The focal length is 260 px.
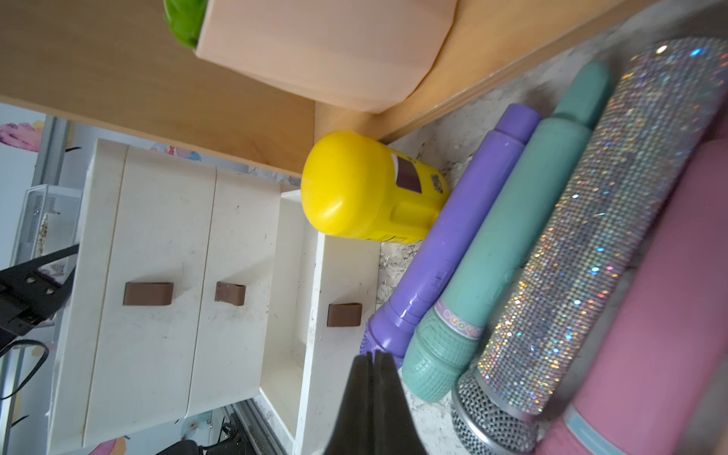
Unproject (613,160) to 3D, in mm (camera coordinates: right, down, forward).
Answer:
(124, -30, 127)

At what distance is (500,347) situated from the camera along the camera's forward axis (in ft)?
0.510

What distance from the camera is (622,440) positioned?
4.56 inches

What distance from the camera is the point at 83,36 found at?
0.600 ft

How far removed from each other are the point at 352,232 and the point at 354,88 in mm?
87

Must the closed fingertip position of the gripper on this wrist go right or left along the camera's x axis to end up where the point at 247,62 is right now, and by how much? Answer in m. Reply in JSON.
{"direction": "left", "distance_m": 0.059}

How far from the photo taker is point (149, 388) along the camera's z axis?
0.254 metres

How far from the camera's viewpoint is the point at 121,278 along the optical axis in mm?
240

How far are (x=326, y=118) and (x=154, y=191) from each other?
18.8 centimetres

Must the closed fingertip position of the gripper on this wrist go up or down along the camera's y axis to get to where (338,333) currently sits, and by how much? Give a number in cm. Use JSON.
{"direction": "down", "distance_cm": 5.2}

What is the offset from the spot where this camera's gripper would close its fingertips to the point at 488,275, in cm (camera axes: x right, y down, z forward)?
(8.1, -2.0, 7.3)

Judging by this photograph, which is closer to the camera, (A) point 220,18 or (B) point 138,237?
(A) point 220,18

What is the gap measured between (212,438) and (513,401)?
88.0cm

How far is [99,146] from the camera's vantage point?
9.21 inches

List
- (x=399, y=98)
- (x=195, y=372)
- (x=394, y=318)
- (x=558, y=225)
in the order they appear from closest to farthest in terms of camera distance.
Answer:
(x=558, y=225), (x=399, y=98), (x=394, y=318), (x=195, y=372)

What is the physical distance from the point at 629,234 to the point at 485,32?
12.4 centimetres

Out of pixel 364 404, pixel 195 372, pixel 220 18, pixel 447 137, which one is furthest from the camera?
pixel 195 372

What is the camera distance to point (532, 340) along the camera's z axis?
0.474 ft

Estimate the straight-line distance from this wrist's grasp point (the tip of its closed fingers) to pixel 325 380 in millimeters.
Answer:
187

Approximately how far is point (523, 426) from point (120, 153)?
0.378 m

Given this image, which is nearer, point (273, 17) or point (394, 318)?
point (273, 17)

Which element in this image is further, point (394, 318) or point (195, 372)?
point (195, 372)

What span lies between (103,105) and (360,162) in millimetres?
195

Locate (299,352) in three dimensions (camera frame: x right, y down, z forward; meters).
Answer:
(-0.104, 0.186, 0.402)

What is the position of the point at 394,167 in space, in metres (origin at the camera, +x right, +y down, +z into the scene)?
(0.021, -0.039, 0.182)

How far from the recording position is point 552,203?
0.154 metres

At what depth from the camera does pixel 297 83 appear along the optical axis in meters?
0.145
